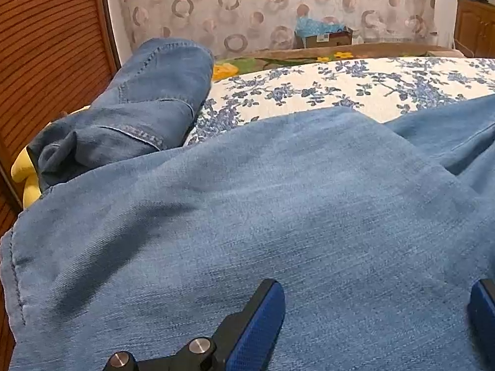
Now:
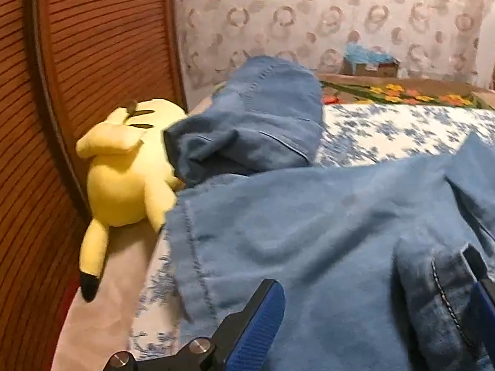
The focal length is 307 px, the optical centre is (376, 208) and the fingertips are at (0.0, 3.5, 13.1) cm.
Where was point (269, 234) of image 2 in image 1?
[70, 250]
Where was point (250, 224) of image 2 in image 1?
[59, 240]
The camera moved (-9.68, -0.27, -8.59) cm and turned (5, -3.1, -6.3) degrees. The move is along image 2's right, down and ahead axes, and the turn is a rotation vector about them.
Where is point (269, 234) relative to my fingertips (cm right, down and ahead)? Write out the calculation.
Match in image 1: (70, 250)
Lens distortion: too large to triangulate
Depth ≈ 19.7 cm
Right of the camera ≈ -7.2 cm
Down from the camera ≈ 1.7 cm
Offset = (right, down, depth) − fingertips = (-7.2, 1.7, 19.7) − (0.0, 3.5, 13.1) = (-7.2, -1.8, 6.6) cm
Between the fingers? no
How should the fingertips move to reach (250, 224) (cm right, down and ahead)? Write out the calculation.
Match in image 1: (59, 240)
Lens distortion: too large to triangulate
Depth ≈ 20.0 cm
Right of the camera ≈ -8.7 cm
Down from the camera ≈ 1.1 cm
Offset = (right, down, depth) − fingertips = (-8.7, 1.1, 20.0) − (0.0, 3.5, 13.1) = (-8.7, -2.4, 6.9) cm
Between the fingers? no
